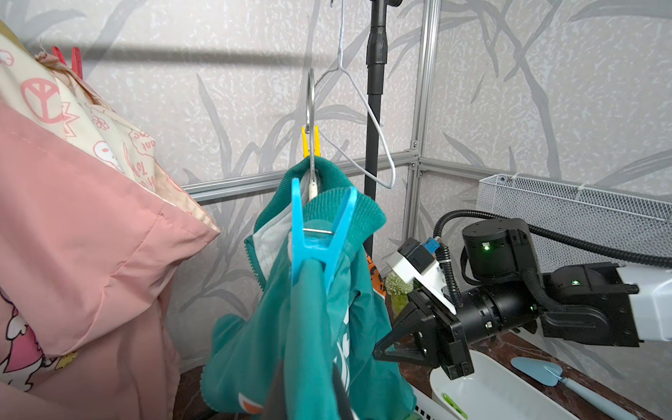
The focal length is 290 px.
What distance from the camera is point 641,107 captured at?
0.577m

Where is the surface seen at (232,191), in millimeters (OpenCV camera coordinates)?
(-221, -37, 600)

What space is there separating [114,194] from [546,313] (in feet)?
1.463

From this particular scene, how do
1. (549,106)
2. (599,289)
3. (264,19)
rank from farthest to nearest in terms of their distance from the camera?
(549,106)
(264,19)
(599,289)

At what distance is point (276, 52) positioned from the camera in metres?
0.622

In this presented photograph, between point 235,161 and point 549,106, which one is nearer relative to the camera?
point 235,161

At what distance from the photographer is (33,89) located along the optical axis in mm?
204

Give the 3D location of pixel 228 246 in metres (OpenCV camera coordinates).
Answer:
(-0.257, 0.083, 0.666)

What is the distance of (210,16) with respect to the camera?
0.527 m

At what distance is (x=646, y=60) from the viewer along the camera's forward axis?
56.3cm

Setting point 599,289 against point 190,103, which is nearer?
point 599,289

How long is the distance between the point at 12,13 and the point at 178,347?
628 mm

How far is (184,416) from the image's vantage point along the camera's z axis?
1.769 feet

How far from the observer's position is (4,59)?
0.193 meters

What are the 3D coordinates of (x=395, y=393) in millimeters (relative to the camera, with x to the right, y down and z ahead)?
(85, 252, 425)

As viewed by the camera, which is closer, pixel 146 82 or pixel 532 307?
pixel 532 307

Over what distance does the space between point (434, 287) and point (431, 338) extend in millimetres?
57

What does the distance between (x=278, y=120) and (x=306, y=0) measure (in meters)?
0.247

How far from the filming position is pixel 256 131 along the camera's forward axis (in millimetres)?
640

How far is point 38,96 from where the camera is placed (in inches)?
8.09

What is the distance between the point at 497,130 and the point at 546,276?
1.685ft

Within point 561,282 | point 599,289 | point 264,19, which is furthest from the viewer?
point 264,19

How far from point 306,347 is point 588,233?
0.778 m
